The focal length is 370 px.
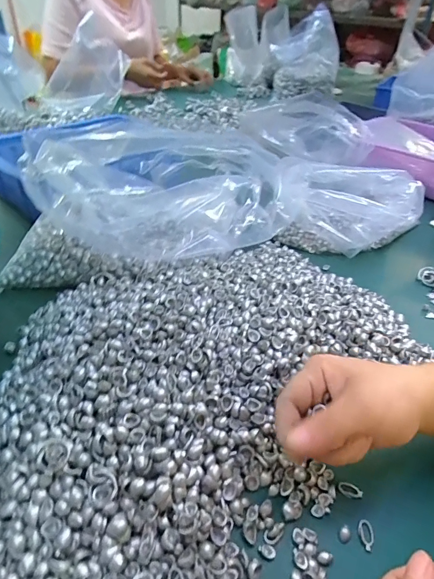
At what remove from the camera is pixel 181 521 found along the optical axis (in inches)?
9.48

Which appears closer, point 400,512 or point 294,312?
point 400,512

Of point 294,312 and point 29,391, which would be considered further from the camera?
point 294,312

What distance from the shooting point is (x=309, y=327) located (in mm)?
373

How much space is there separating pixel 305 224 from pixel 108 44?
815 mm

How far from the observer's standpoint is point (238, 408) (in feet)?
0.999

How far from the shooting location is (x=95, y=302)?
14.50 inches

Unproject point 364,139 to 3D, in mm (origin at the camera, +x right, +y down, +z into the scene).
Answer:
(268, -273, 676)

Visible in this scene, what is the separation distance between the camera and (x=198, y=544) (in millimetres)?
238

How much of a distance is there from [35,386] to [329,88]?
120.0 centimetres

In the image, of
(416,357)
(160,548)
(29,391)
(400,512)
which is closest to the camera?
(160,548)

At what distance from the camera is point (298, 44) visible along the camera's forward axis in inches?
41.34

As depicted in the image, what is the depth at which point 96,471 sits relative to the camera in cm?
25.2

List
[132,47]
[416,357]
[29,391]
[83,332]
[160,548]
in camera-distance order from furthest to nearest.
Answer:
[132,47]
[416,357]
[83,332]
[29,391]
[160,548]

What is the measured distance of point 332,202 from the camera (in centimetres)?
49.5

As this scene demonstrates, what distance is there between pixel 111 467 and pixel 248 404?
4.50 inches

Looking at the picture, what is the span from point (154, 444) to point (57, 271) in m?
0.254

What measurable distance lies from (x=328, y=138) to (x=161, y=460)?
624mm

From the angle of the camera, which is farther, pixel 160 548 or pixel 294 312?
pixel 294 312

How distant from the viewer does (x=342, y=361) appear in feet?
0.876

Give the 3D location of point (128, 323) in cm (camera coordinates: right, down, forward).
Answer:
(-7.9, 3.1, 33.5)

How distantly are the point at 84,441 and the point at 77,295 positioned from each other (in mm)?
179

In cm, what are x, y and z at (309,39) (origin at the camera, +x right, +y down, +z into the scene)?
(25.9, -70.3, 104.4)
